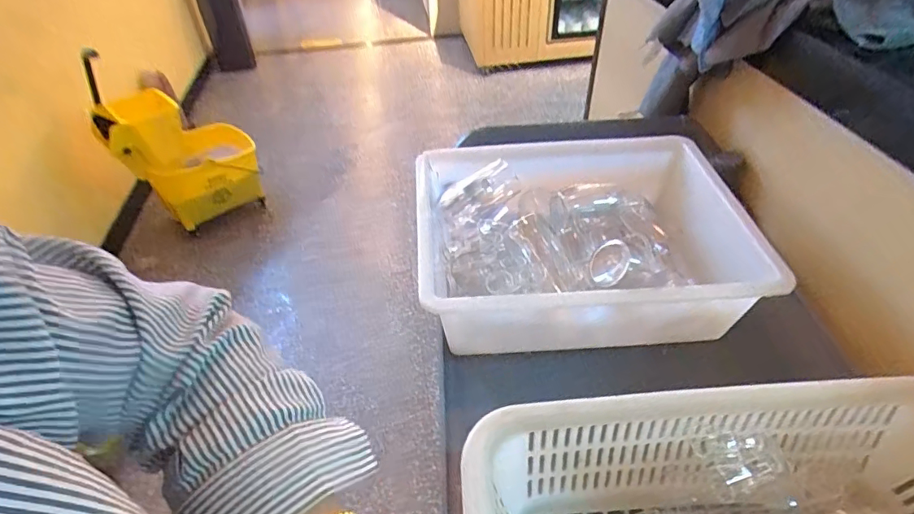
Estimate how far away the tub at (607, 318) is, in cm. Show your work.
Edge pixels: (416, 290), (790, 268)
Actual span ~ 50.5 cm
Span in the image = sqrt((790 - 416)**2 + (290 - 268)**2) = 375 px
Focal length ~ 500 px
Depth = focal length * actual span / span in the image = 500 * 50.5 / 375 = 67.3 cm
